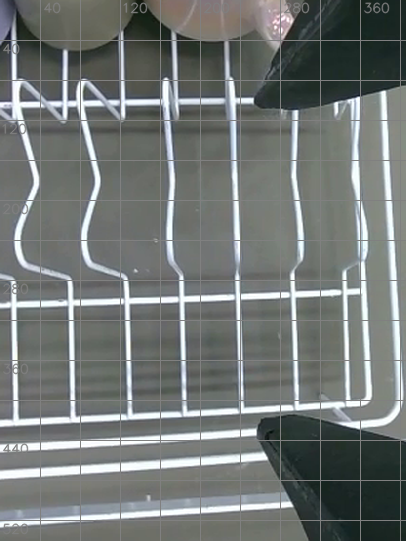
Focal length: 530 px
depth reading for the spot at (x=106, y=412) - 299 mm
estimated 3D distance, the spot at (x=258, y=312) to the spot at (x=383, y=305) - 78 mm
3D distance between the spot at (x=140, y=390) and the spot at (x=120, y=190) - 115 mm
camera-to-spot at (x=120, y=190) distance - 308 mm
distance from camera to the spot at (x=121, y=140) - 310 mm
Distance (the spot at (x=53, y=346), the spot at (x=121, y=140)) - 124 mm
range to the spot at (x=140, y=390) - 302 mm
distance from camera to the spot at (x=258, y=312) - 313 mm
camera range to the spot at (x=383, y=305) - 322 mm
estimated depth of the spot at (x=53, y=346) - 299 mm
